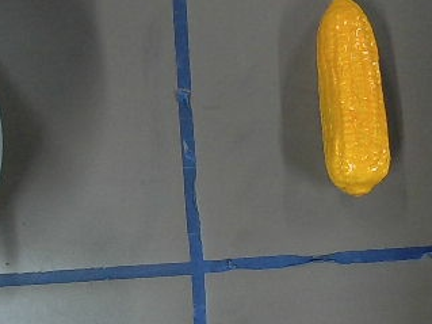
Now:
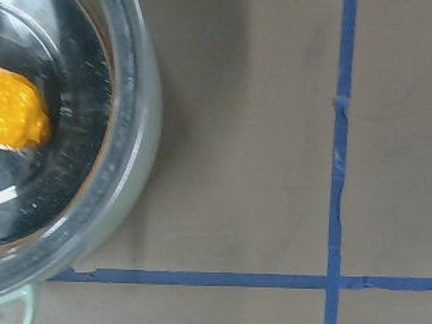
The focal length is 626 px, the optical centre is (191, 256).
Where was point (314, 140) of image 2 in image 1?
[163, 133]
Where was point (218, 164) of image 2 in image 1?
[74, 166]
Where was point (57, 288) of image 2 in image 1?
out of view
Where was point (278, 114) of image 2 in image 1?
[124, 113]
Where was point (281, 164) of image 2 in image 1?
[133, 160]
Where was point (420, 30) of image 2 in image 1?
[252, 16]
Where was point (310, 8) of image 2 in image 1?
[143, 8]
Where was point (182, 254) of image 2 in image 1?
[51, 254]
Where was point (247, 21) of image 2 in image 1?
[83, 26]
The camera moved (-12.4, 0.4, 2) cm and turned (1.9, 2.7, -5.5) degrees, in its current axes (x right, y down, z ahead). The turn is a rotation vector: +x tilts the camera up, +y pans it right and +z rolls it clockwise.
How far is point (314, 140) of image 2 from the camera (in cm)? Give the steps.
In image 1: (163, 133)
Lens distortion: small
With the camera's turn undone = (163, 133) rotated by (-1.9, -2.7, 5.5) degrees = (145, 151)
Parallax in x = 145 - 314 = -169 px
Pixels from centre = 145 - 191 = -46 px
Depth = (focal length · move right - pixels from centre · move ahead) / parallax = (626 · (-12.4) - (-46) · 2) / (-169) = (-7762.4 - (-92)) / (-169) = -7670.4 / (-169) = 45.4 cm
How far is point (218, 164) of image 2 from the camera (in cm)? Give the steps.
In image 1: (74, 166)
Lens distortion: small
With the camera's turn undone = (74, 166) rotated by (-1.9, -2.7, 5.5) degrees = (52, 174)
Parallax in x = 52 - 218 = -166 px
Pixels from centre = 52 - 191 = -139 px
Depth = (focal length · move right - pixels from centre · move ahead) / parallax = (626 · (-12.4) - (-139) · 2) / (-166) = (-7762.4 - (-278)) / (-166) = -7484.4 / (-166) = 45.1 cm
